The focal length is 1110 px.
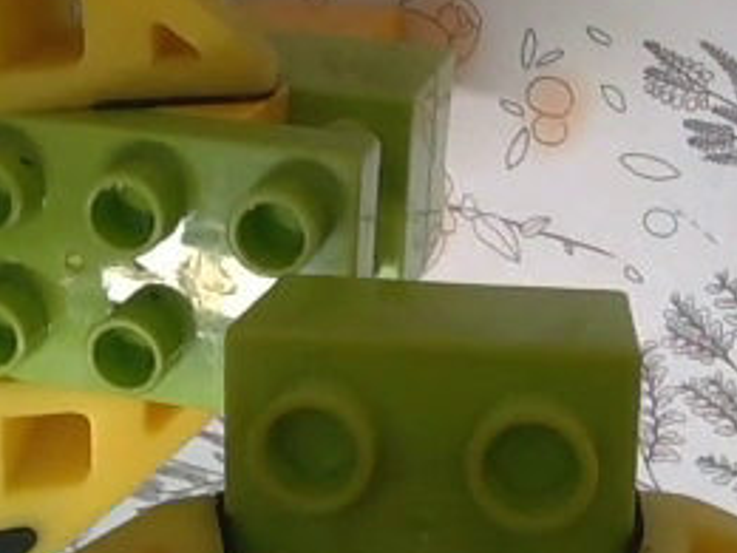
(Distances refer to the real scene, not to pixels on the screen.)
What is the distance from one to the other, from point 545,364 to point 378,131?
63mm

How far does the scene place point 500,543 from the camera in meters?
0.08

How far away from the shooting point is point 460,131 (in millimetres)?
216

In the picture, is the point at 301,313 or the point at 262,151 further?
the point at 262,151

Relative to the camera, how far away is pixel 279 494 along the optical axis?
84 mm

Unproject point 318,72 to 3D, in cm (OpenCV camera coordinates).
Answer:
(-0.7, -2.8, 14.8)

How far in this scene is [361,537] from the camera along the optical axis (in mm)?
85

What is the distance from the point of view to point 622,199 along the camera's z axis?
0.21 m

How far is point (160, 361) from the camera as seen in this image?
121 mm

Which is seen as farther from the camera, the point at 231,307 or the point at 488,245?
the point at 488,245

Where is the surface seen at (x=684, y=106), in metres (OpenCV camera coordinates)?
(0.059, -0.032, 0.204)

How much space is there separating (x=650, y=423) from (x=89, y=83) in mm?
146

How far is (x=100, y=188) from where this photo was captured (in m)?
0.12

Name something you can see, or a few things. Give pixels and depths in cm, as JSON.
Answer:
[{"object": "square lime-green brick", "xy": [429, 497], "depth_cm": 8.3}]

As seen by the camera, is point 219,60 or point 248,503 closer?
point 248,503

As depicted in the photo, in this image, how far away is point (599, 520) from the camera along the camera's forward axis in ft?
0.27

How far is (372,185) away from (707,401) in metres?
0.13

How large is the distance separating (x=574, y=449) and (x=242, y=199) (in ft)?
0.15
